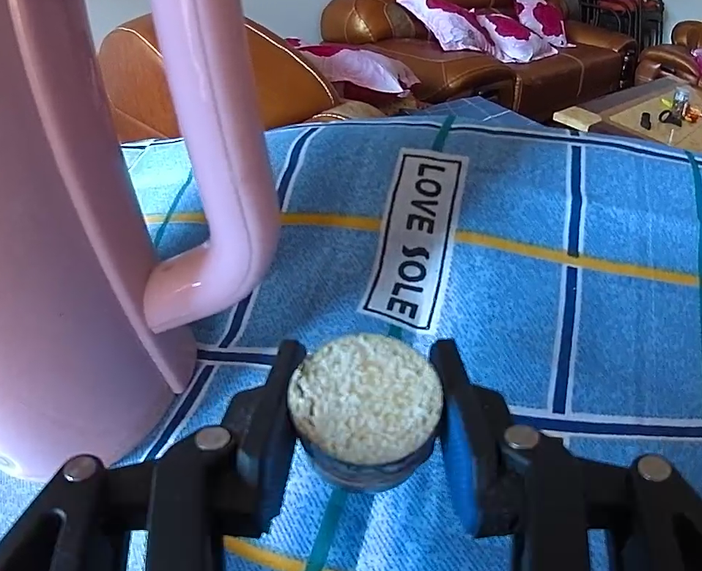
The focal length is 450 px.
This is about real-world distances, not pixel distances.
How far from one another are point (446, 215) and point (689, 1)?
4225 millimetres

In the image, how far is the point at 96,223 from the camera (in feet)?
0.42

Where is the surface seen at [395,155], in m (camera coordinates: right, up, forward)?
(0.024, 0.069, 0.232)

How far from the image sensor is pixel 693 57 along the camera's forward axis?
214.0cm

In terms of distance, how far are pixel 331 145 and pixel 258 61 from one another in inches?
28.05

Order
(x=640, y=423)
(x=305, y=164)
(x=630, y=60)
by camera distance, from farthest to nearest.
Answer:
(x=630, y=60), (x=305, y=164), (x=640, y=423)

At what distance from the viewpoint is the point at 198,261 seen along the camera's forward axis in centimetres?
15.2

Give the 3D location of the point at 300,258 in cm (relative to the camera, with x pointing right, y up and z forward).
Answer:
(-2.5, 1.3, 22.5)

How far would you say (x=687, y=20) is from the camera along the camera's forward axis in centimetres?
247.5

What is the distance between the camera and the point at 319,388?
9.5 centimetres

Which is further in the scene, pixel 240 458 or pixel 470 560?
pixel 470 560

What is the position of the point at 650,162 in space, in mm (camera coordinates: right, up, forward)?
(170, 66, 206)

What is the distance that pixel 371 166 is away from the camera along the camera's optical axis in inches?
9.13

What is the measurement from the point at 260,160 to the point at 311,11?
2.36m

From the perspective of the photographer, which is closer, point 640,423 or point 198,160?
point 198,160

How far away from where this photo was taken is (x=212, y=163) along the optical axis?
0.395 ft

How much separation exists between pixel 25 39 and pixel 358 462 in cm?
13.5

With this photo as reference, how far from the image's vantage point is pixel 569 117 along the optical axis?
1219 mm

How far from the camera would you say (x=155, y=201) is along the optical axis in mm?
274

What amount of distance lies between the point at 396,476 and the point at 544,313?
0.12 m

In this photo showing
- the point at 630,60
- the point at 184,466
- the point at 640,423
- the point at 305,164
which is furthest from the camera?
the point at 630,60

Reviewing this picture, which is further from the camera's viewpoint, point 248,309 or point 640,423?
point 248,309

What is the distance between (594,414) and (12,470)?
0.25 m
